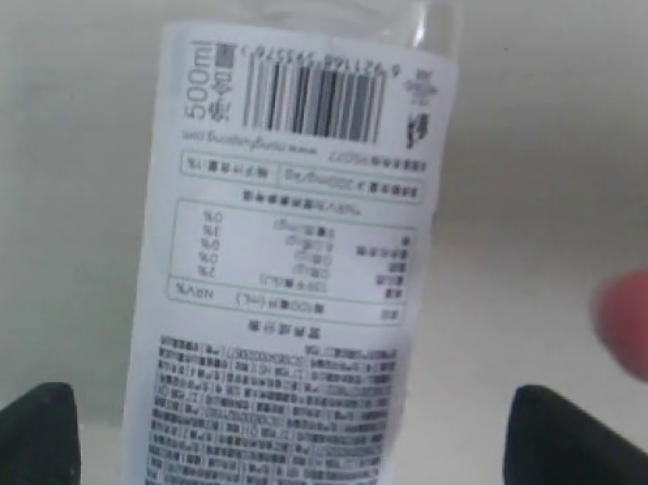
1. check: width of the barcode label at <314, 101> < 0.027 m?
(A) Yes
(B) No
A
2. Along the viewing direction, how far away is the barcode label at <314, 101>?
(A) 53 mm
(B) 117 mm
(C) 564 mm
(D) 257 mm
B
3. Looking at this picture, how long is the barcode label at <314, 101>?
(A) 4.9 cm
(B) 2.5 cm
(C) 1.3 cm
B
